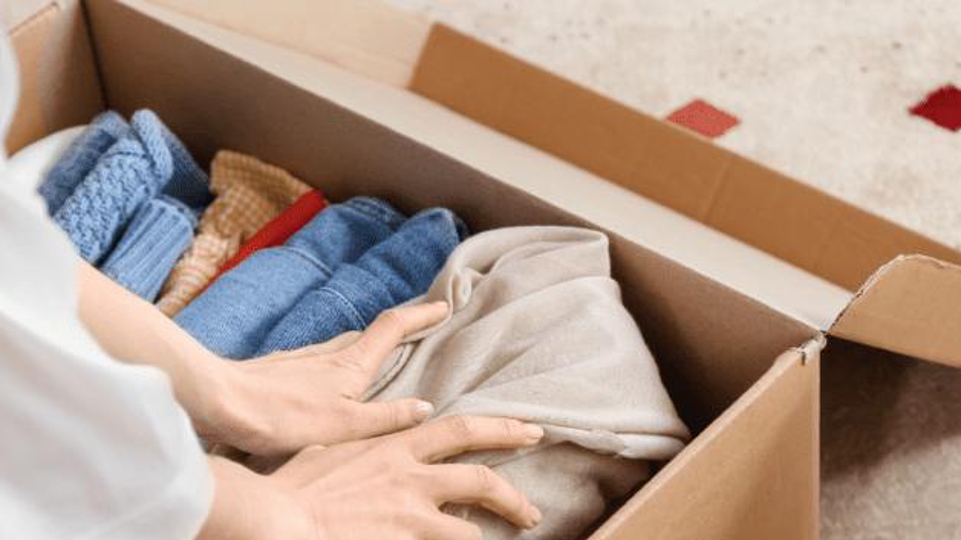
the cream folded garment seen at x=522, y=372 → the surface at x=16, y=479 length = 38.4 centimetres
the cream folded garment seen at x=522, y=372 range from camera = 99.6 centimetres
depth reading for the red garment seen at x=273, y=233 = 119.8 centimetres
